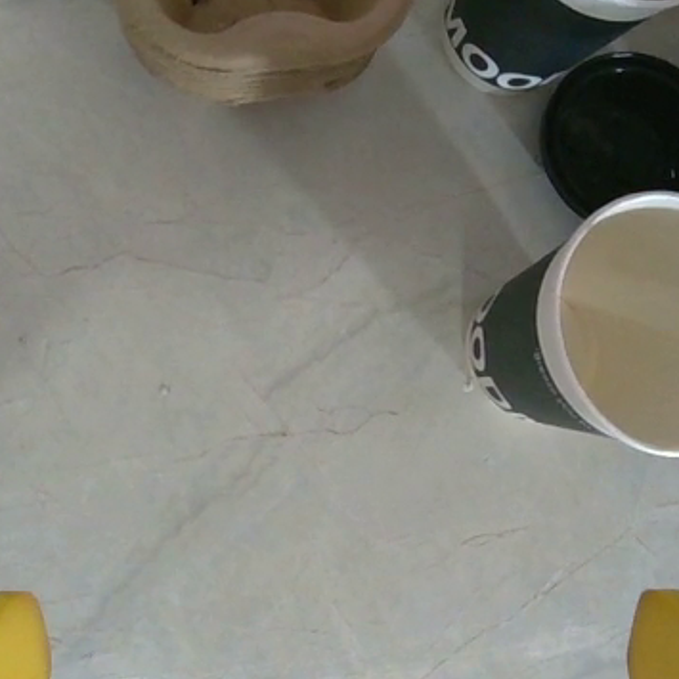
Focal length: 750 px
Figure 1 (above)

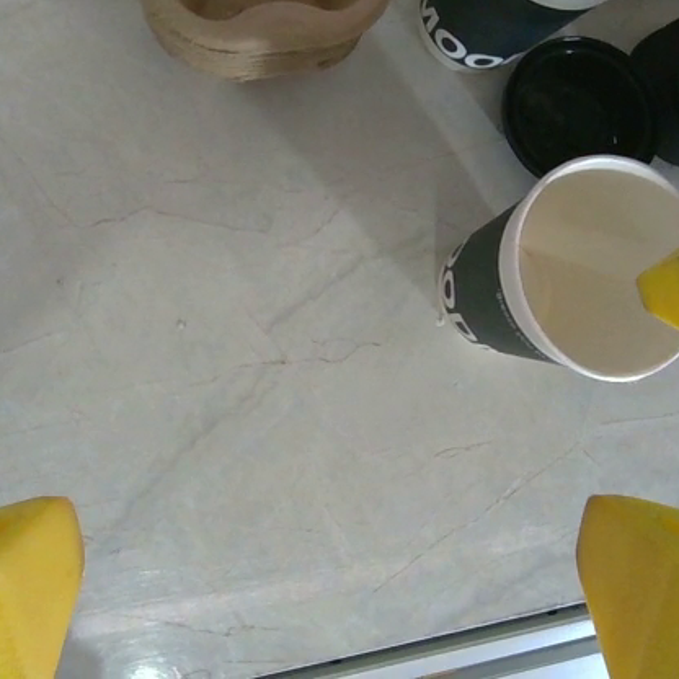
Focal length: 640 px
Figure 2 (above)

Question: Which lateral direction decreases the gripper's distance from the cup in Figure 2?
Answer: right

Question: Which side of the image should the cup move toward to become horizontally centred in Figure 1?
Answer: left

